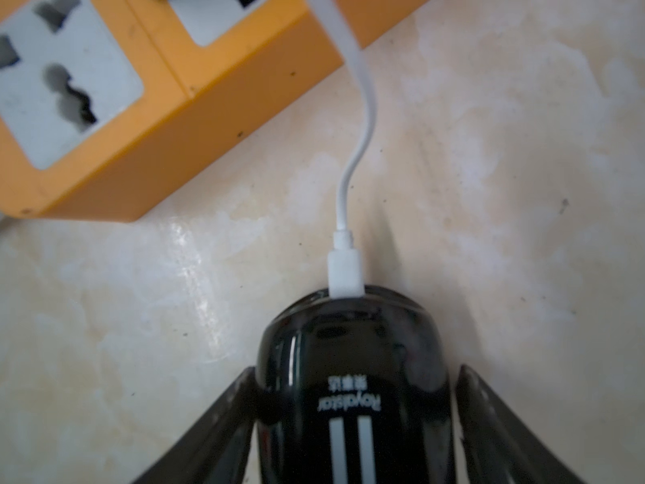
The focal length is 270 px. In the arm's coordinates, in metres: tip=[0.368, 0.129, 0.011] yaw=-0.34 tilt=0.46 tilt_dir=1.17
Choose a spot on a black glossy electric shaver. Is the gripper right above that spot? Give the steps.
Black glossy electric shaver: pixel (353, 377)
Spot straight below the gripper: (359, 386)
Offset right in the picture ≈ -0.002 m
Offset up in the picture ≈ 0.015 m
Picture right, in the arm's axes = (cos(yaw), sin(yaw)) = (cos(-0.34), sin(-0.34)) = (0.943, -0.333)
Picture up, in the arm's axes = (-sin(yaw), cos(yaw)) = (0.333, 0.943)
Move = offset right × picture right + offset up × picture up = -0.002 × (0.943, -0.333) + 0.015 × (0.333, 0.943) = (0.003, 0.015) m
Goal = tip + move = (0.368, 0.129) + (0.003, 0.015) = (0.371, 0.144) m
Length of the move = √(0.003² + 0.015²) = 0.015 m
Lined up (within 0.02 m)? 0.015 < 0.02, so yes
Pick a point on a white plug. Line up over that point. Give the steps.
White plug: pixel (346, 272)
Spot straight below the gripper: (359, 386)
Offset right in the picture ≈ -0.005 m
Offset up in the picture ≈ 0.040 m
Picture right, in the arm's axes = (cos(yaw), sin(yaw)) = (cos(-0.34), sin(-0.34)) = (0.943, -0.333)
Picture up, in the arm's axes = (-sin(yaw), cos(yaw)) = (0.333, 0.943)
Move = offset right × picture right + offset up × picture up = -0.005 × (0.943, -0.333) + 0.040 × (0.333, 0.943) = (0.009, 0.039) m
Goal = tip + move = (0.368, 0.129) + (0.009, 0.039) = (0.377, 0.168) m
Length of the move = √(0.009² + 0.039²) = 0.040 m
Lined up already (within 0.02 m)? 0.040 ≥ 0.02, so no
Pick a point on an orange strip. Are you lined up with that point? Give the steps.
Orange strip: pixel (109, 129)
Spot straight below the gripper: (359, 386)
Offset right in the picture ≈ -0.064 m
Offset up in the picture ≈ 0.074 m
Picture right, in the arm's axes = (cos(yaw), sin(yaw)) = (cos(-0.34), sin(-0.34)) = (0.943, -0.333)
Picture up, in the arm's axes = (-sin(yaw), cos(yaw)) = (0.333, 0.943)
Move = offset right × picture right + offset up × picture up = -0.064 × (0.943, -0.333) + 0.074 × (0.333, 0.943) = (-0.036, 0.091) m
Goal = tip + move = (0.368, 0.129) + (-0.036, 0.091) = (0.332, 0.220) m
Length of the move = √((-0.036)² + 0.091²) = 0.098 m
Lined up (within 0.02 m)? 0.098 ≥ 0.02, so no
